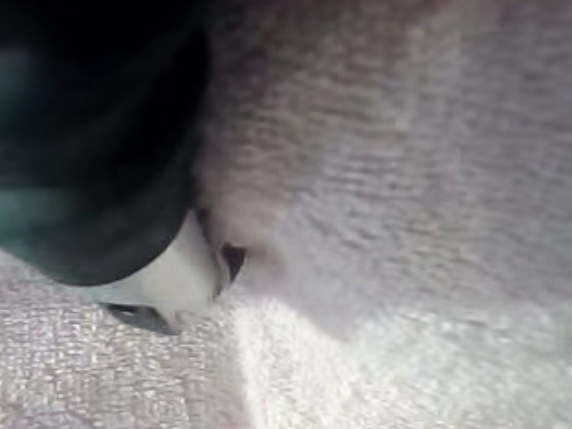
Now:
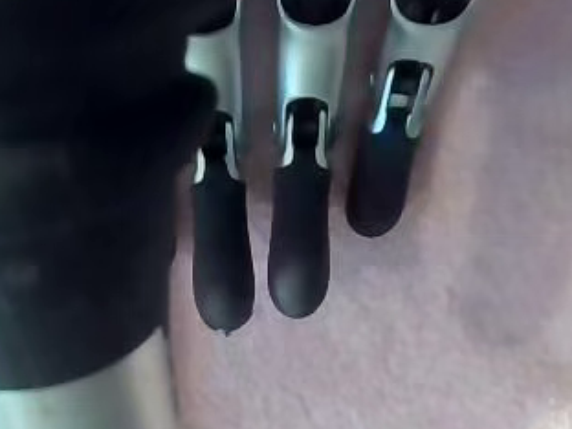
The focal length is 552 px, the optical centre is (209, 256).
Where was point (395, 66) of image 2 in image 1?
moved
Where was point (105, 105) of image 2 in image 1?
on the gripper
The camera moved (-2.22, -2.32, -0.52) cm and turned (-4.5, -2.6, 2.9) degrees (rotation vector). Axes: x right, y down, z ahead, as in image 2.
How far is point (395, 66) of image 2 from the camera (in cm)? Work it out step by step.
Match in image 1: it moved, so can't triangulate
Depth by eye ≈ 12.7 cm
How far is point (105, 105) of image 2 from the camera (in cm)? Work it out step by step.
Match in image 1: it moves with the camera, so can't triangulate
Depth by eye ≈ 5.3 cm
